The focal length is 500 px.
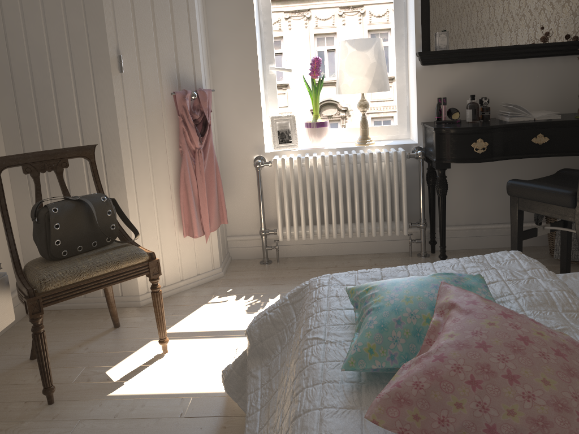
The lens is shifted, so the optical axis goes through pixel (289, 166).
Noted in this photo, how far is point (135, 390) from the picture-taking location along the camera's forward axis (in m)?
1.90

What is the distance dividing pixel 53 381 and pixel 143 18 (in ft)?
5.65

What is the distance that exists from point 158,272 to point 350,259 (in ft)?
4.54

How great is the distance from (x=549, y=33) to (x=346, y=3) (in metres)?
1.22

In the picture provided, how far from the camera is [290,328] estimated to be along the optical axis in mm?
1524

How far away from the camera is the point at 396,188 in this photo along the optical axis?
2.97 meters

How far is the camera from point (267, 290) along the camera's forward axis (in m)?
2.74

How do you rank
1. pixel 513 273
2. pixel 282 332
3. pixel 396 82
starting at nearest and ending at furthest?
pixel 513 273 < pixel 282 332 < pixel 396 82

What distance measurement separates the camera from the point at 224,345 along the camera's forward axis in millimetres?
2192

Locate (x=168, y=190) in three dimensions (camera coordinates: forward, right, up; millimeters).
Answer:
(2721, -661, -131)

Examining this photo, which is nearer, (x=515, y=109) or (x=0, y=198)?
(x=0, y=198)

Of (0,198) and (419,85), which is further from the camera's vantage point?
(419,85)

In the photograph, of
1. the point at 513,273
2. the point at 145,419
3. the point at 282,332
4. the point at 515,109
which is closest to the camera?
the point at 513,273

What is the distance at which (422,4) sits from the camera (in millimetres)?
2919

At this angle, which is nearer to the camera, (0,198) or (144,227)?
(0,198)

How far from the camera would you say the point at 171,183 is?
2734 millimetres

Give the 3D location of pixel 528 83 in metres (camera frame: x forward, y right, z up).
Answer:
(2.98, 1.43, 0.50)

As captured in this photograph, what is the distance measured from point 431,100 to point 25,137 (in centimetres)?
228

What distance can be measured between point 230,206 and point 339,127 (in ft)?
2.92

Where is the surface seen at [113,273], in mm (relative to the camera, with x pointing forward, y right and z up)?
(1993, -703, -428)

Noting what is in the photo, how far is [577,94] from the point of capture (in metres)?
2.79

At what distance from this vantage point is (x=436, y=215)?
315cm

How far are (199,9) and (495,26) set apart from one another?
1.72 meters
